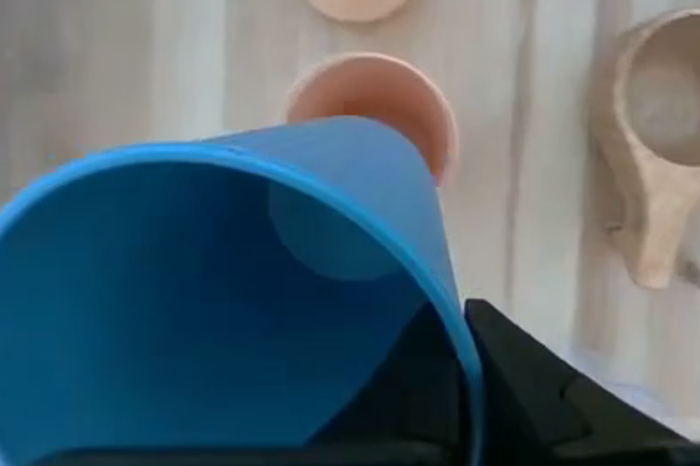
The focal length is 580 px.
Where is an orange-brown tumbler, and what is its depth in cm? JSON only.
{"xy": [373, 89], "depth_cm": 27.0}
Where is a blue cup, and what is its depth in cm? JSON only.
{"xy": [202, 322], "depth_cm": 14.5}
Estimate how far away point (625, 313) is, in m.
0.377
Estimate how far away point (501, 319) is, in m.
0.096
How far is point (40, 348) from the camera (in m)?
0.103
